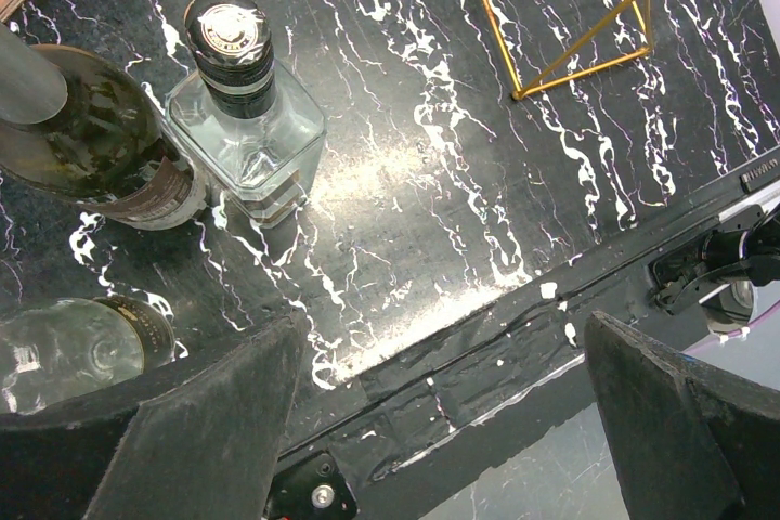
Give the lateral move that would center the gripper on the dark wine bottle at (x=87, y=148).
168 mm to the left.
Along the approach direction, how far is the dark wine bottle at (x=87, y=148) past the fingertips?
About 98 mm.
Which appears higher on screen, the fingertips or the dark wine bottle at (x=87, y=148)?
The dark wine bottle at (x=87, y=148).
